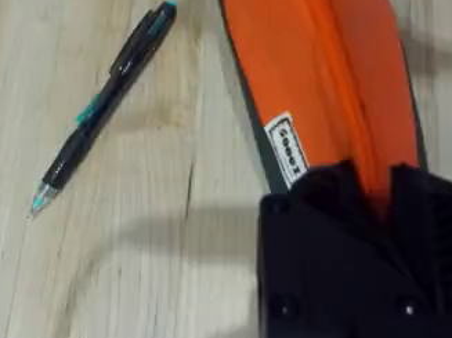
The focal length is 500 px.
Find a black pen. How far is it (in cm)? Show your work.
Position in the image: (105, 106)
Edges: (30, 209), (171, 1)
Size in the image = sqrt((171 - 30)**2 + (209 - 1)**2) = 251 px
True size ~ 14.7 cm
Depth = focal length * true size / size in the image = 500 * 14.7 / 251 = 29.3 cm
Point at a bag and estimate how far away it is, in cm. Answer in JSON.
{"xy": [310, 10], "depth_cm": 19.5}
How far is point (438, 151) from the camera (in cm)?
27.2
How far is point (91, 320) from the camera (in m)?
0.27
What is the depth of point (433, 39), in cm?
29.0
